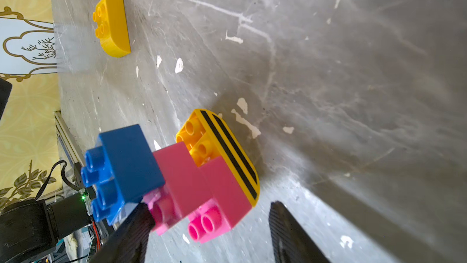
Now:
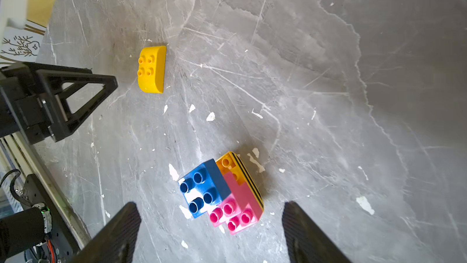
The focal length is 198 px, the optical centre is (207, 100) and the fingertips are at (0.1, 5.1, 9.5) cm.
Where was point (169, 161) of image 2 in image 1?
[153, 137]
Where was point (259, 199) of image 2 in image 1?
[252, 183]
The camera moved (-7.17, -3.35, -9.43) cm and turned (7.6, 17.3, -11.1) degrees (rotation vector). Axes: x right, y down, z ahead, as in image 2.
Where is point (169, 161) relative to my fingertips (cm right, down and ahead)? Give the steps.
Same point in image 1: (153, 137)
Lens distortion: small
Without the rotation = (153, 137) rotated by (-7.6, -17.3, 11.1) degrees = (67, 153)
Disparity in x = 67 - 169 = -102 px
Pixels from centre = 67 - 207 = -140 px
Depth = (focal length × move right - pixels from centre × move ahead) / disparity = (198 × (-7.17) - (-140) × (-9.43)) / (-102) = (-1419.66 - 1320.2) / (-102) = -2739.86 / (-102) = 26.9 cm
Right of the camera ≈ -5.2 cm
Down from the camera ≈ 7.8 cm
Offset = (right, down, depth) - fingertips = (-5.2, 7.8, 26.9) - (0.1, 5.1, 9.5) = (-5.3, 2.7, 17.4) cm
Between the fingers? no
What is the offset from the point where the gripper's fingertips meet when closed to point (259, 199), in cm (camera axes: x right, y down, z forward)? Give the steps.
Same point in image 1: (252, 183)
Lens distortion: small
Without the rotation = (252, 183) rotated by (-7.6, -17.3, 11.1) degrees = (172, 217)
Disparity in x = 172 - 259 = -87 px
Pixels from centre = 172 - 207 = -35 px
Depth = (focal length × move right - pixels from centre × move ahead) / disparity = (198 × (-7.17) - (-35) × (-9.43)) / (-87) = (-1419.66 - 330.05) / (-87) = -1749.71 / (-87) = 20.1 cm
Right of the camera ≈ 5.3 cm
Down from the camera ≈ 9.3 cm
Offset = (right, down, depth) - fingertips = (5.3, 9.3, 20.1) - (0.1, 5.1, 9.5) = (5.2, 4.2, 10.6) cm
Between the fingers? no
